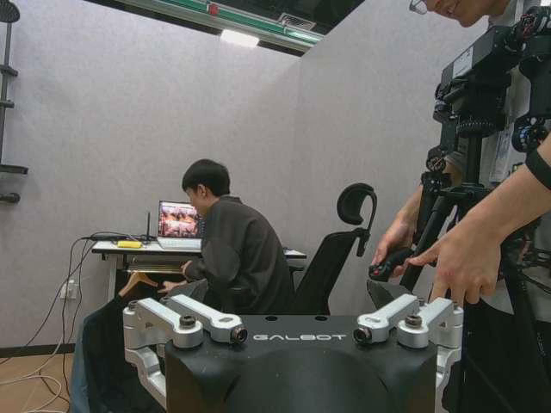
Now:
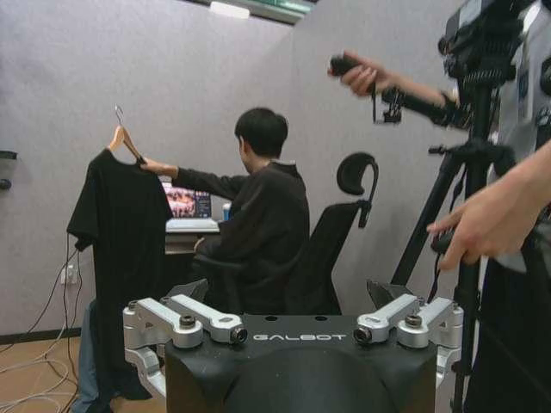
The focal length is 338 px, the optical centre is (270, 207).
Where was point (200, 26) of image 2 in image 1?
[211, 53]
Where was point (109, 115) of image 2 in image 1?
[119, 135]
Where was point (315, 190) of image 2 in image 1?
[316, 218]
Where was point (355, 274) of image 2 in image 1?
[353, 301]
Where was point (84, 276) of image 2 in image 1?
[84, 291]
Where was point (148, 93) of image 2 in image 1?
[158, 115]
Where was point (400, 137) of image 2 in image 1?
[400, 169]
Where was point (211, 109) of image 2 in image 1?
[218, 133]
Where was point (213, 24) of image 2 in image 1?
[224, 52]
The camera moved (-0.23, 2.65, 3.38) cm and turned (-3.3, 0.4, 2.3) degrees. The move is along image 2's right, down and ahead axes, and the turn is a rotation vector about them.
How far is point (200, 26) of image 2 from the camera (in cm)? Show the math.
In image 1: (211, 53)
Lens distortion: small
Corrected for the turn = (211, 53) rotated by (3.3, -0.4, -2.3) degrees = (200, 31)
Shift in y = 31 − 26 = 5 px, too small to triangulate
Depth ≈ 222.6 cm
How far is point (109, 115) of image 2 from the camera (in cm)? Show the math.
In image 1: (119, 135)
Lens distortion: small
Corrected for the turn = (119, 135) rotated by (3.3, -0.4, -2.3) degrees = (111, 120)
Shift in y = 120 − 115 = 5 px, too small to triangulate
Depth ≈ 206.4 cm
